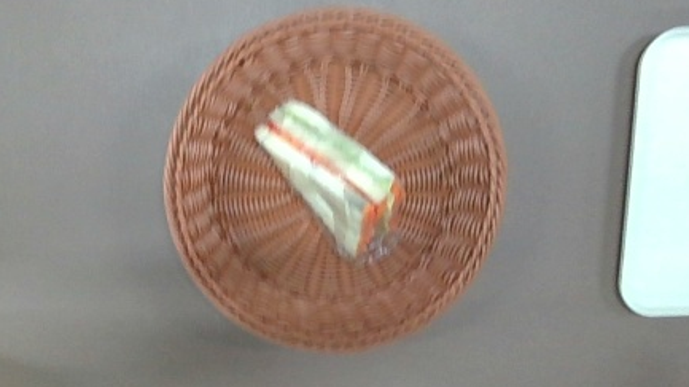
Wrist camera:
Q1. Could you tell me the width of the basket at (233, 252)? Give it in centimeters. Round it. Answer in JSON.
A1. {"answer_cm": 29}

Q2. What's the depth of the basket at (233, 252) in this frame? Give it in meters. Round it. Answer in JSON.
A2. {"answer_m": 0.58}

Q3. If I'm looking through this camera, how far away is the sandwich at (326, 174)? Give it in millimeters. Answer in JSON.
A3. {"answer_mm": 480}

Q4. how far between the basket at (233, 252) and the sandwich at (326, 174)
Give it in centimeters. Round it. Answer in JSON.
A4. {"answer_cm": 14}

